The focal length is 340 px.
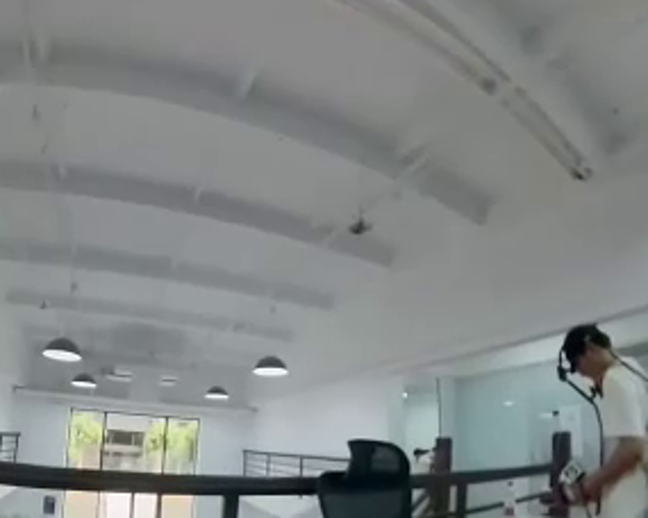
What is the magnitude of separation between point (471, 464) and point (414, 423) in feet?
3.707

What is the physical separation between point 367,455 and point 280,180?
9.736 ft

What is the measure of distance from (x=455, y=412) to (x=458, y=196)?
365.2cm

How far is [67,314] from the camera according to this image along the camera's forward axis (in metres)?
4.708

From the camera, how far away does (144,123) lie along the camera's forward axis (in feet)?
9.235

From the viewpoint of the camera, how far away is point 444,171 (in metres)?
3.636

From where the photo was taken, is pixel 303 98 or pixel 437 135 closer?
pixel 303 98

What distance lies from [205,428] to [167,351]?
1654mm

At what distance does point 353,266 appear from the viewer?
5.044m

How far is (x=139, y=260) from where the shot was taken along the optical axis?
14.337ft

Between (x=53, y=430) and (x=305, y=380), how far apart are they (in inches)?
186.85

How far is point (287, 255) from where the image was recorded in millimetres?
4739

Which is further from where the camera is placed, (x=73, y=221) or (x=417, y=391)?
(x=417, y=391)

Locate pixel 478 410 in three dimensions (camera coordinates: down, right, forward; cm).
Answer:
(223.2, 264.0, 534.5)

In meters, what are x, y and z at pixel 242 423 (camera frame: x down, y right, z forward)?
(3.030, -1.422, 5.783)

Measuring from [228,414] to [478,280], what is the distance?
462.9 cm

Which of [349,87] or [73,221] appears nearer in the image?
[349,87]

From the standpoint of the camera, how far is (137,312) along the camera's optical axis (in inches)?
196.40

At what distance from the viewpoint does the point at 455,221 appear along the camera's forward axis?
4.241 m

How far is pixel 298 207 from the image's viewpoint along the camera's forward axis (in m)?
4.030

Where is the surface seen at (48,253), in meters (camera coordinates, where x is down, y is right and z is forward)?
(-0.343, -3.496, 3.694)
